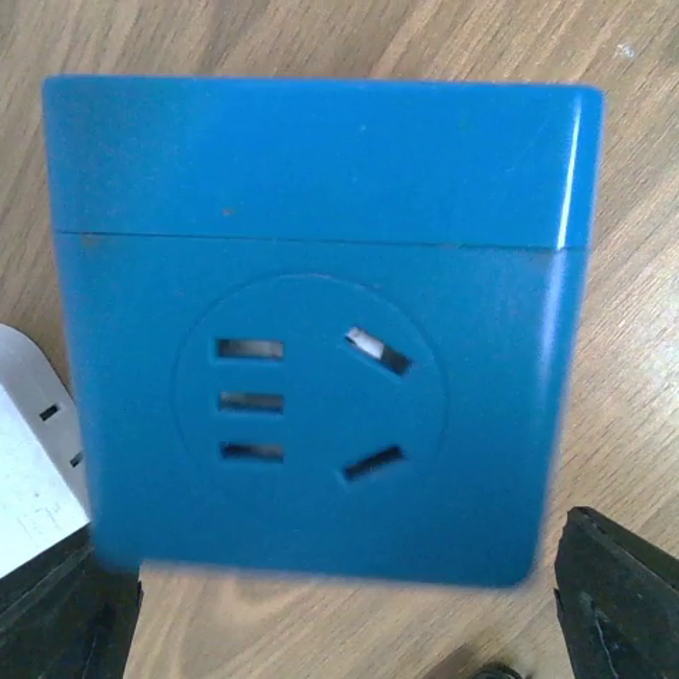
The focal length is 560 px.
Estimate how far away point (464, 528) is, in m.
0.066
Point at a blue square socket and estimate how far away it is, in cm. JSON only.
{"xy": [321, 276], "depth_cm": 5.9}
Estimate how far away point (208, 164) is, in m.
0.056
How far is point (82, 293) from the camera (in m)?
0.062
